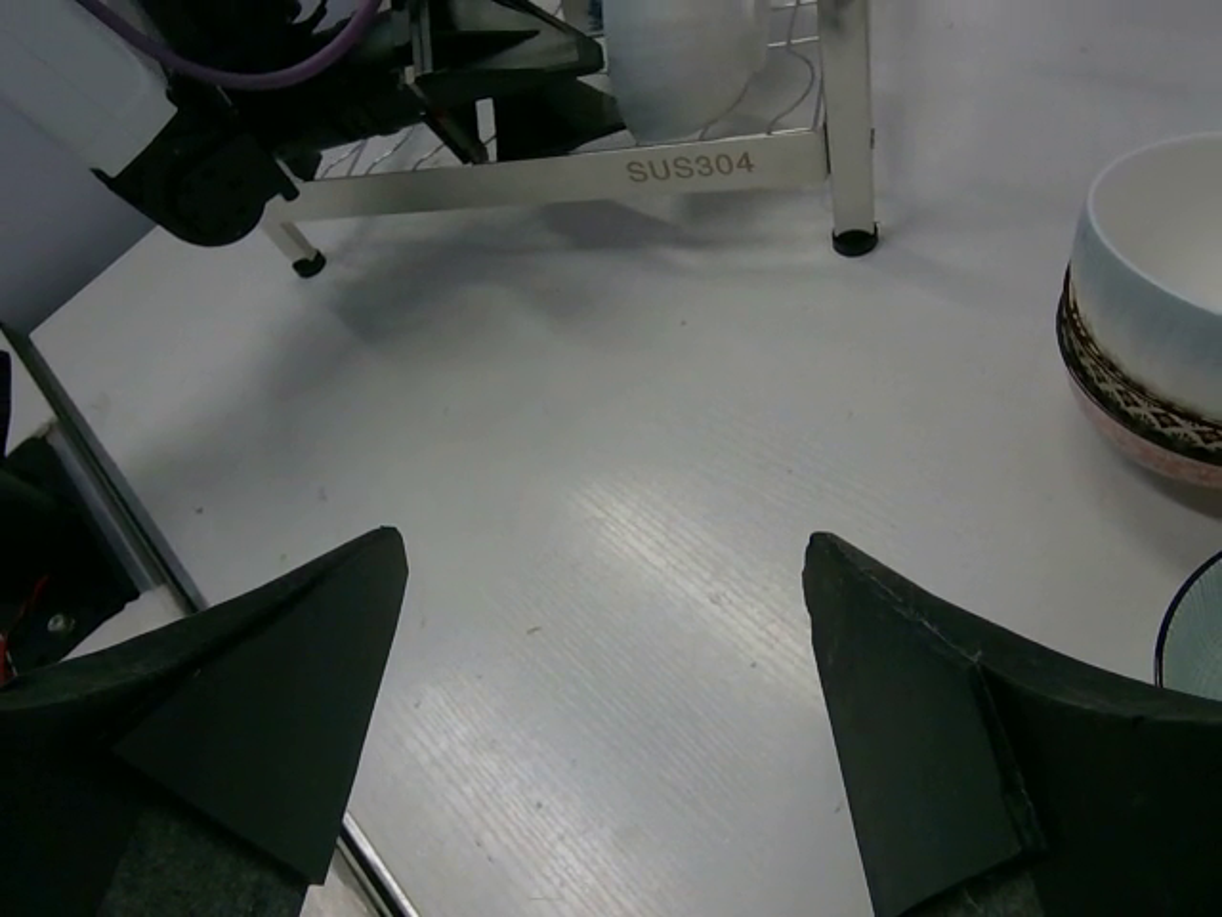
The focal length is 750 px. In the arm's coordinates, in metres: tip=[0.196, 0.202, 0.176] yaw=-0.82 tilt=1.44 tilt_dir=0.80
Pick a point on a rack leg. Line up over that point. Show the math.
Rack leg: pixel (842, 167)
Where the gripper would land: (758, 733)
Gap right in the image ≈ 0.070 m
Gap up in the image ≈ 0.245 m
Image right, in the arm's axes = (cos(yaw), sin(yaw)) = (cos(-0.82), sin(-0.82)) = (0.682, -0.731)
Image up, in the arm's axes = (-sin(yaw), cos(yaw)) = (0.731, 0.682)
Move = gap right * image right + gap up * image up = 0.070 * (0.682, -0.731) + 0.245 * (0.731, 0.682) = (0.227, 0.116) m
Goal = tip + move = (0.196, 0.202) + (0.227, 0.116) = (0.423, 0.318) m
Length of the move = sqrt(0.227^2 + 0.116^2) = 0.255 m
Lined up before moving (within 0.02 m)? 0.255 >= 0.02, so no
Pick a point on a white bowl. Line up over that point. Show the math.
White bowl: pixel (1148, 247)
Where the gripper would land: (758, 733)
Gap right in the image ≈ 0.158 m
Gap up in the image ≈ 0.131 m
Image right, in the arm's axes = (cos(yaw), sin(yaw)) = (cos(-0.82), sin(-0.82)) = (0.682, -0.731)
Image up, in the arm's axes = (-sin(yaw), cos(yaw)) = (0.731, 0.682)
Move = gap right * image right + gap up * image up = 0.158 * (0.682, -0.731) + 0.131 * (0.731, 0.682) = (0.204, -0.026) m
Goal = tip + move = (0.196, 0.202) + (0.204, -0.026) = (0.400, 0.176) m
Length of the move = sqrt(0.204^2 + (-0.026)^2) = 0.206 m
Lined up before moving (within 0.02 m)? 0.206 >= 0.02, so no
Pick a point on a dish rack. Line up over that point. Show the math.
Dish rack: pixel (753, 151)
Where the gripper would land: (758, 733)
Gap right in the image ≈ 0.031 m
Gap up in the image ≈ 0.256 m
Image right, in the arm's axes = (cos(yaw), sin(yaw)) = (cos(-0.82), sin(-0.82)) = (0.682, -0.731)
Image up, in the arm's axes = (-sin(yaw), cos(yaw)) = (0.731, 0.682)
Move = gap right * image right + gap up * image up = 0.031 * (0.682, -0.731) + 0.256 * (0.731, 0.682) = (0.208, 0.152) m
Goal = tip + move = (0.196, 0.202) + (0.208, 0.152) = (0.404, 0.354) m
Length of the move = sqrt(0.208^2 + 0.152^2) = 0.258 m
Lined up before moving (within 0.02 m)? 0.258 >= 0.02, so no
